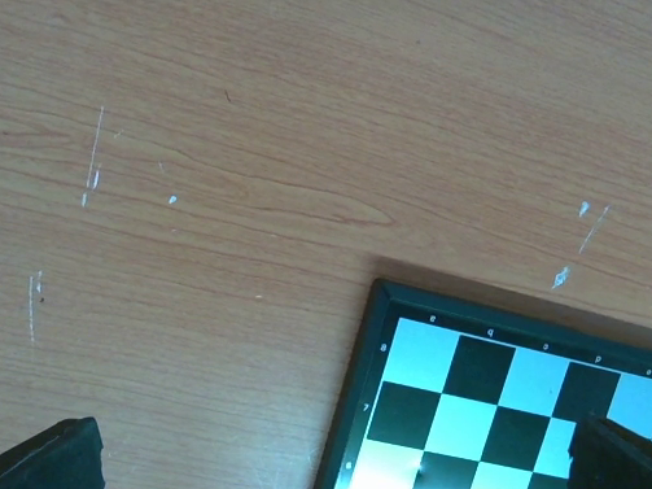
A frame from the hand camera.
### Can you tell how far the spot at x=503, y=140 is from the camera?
I'd say 26.0 centimeters.

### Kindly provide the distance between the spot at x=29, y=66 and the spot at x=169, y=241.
~9.8 centimeters

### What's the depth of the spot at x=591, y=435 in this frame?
8.5 centimeters or so.

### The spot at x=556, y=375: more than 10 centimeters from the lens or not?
Yes.

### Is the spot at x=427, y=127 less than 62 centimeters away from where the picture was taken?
Yes.

